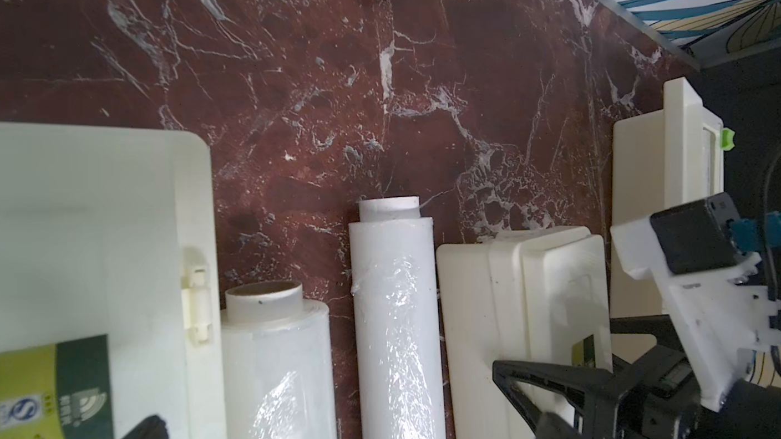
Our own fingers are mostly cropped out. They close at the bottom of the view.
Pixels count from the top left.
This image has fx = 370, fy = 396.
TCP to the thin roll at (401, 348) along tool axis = 10.1 centimeters.
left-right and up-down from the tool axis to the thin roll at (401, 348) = Right: 3.1 centimeters and down: 7.4 centimeters.
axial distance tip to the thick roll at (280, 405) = 5.5 centimeters.
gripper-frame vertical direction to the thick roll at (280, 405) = Down.
